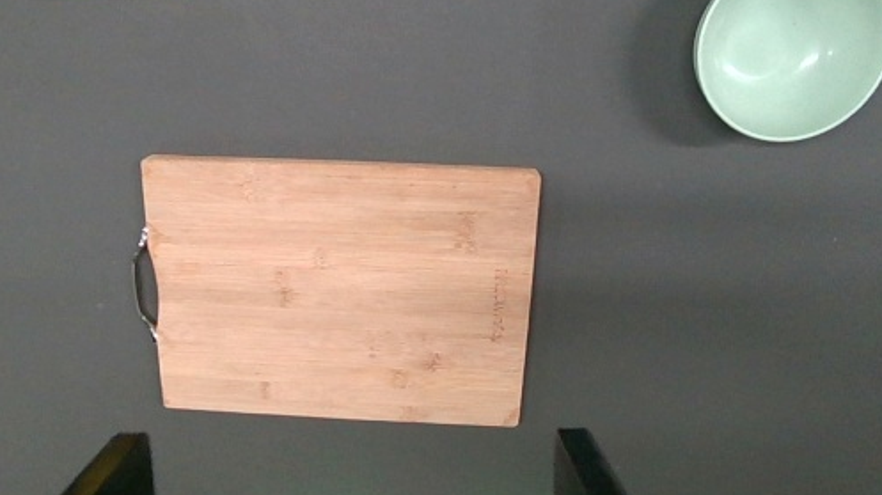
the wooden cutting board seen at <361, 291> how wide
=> roughly 32.5 centimetres
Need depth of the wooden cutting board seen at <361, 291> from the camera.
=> The wooden cutting board seen at <361, 291> sits about 59.5 centimetres away.
